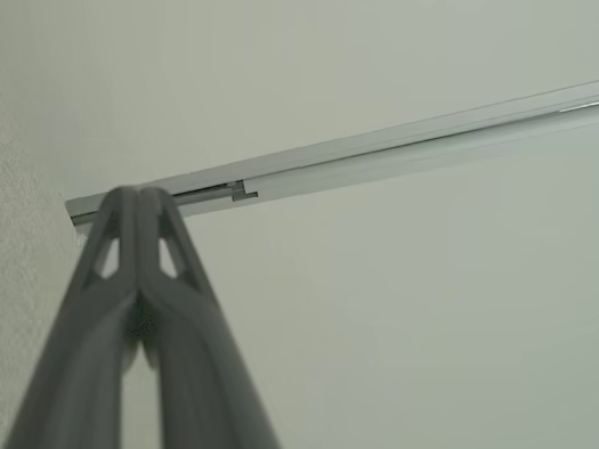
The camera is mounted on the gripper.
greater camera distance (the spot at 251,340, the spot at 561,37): the spot at 251,340
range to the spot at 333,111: 0.700 metres
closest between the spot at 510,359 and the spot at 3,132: the spot at 3,132
